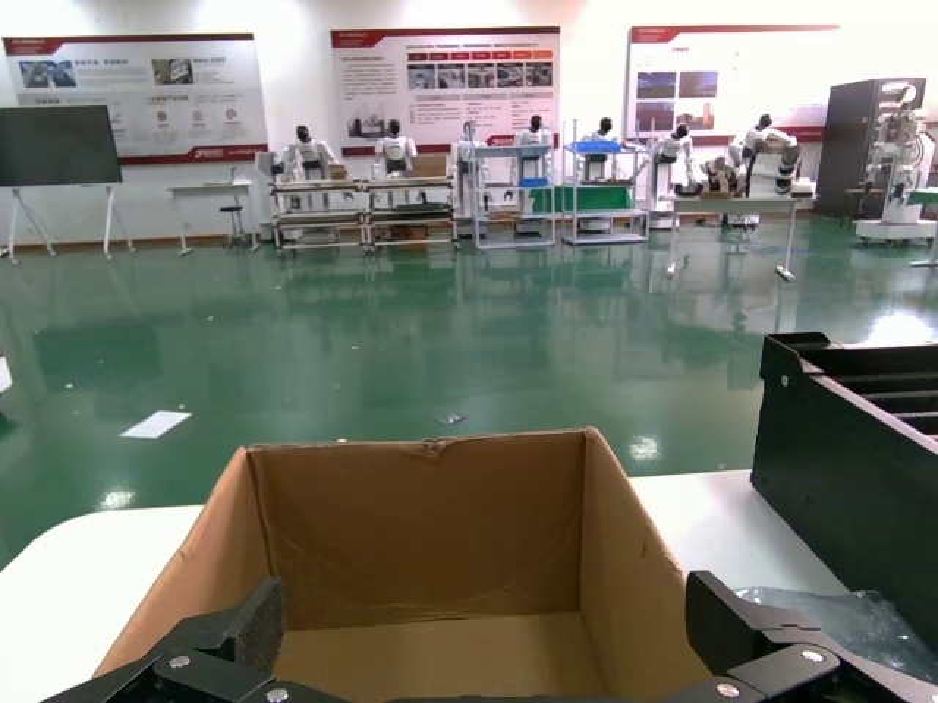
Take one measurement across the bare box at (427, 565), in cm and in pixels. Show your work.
True size ≈ 24.5 cm
Opposite edges: (166, 568), (679, 563)
Size in pixels = √((679 − 166)² + (568 − 563)²) = 513 px
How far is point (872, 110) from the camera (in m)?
5.914
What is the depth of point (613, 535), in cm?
34.4
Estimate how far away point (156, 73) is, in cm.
599.4
